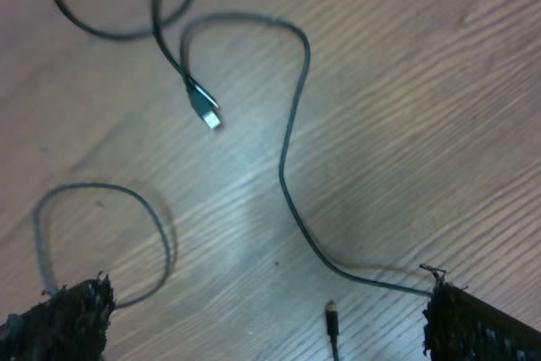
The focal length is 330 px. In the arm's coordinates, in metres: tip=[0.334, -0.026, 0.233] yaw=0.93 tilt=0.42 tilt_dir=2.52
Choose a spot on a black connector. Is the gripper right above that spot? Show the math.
Black connector: at (330, 311)
Going straight down, the gripper lands at: (276, 211)
Error right in the picture: about 0.055 m
Error up in the picture: about -0.102 m
Picture right, in the arm's axes = (cos(yaw), sin(yaw)) = (cos(0.93), sin(0.93)) = (0.598, 0.802)
Picture up, in the arm's axes = (-sin(yaw), cos(yaw)) = (-0.802, 0.598)
Move = error right * picture right + error up * picture up = 0.055 * (0.598, 0.802) + (-0.102) * (-0.802, 0.598) = (0.115, -0.017) m
Target = tip + move = (0.334, -0.026) + (0.115, -0.017) = (0.449, -0.043) m
Distance to move = sqrt(0.115^2 + (-0.017)^2) = 0.116 m
Lined up (within 0.02 m)? 0.116 >= 0.02, so no
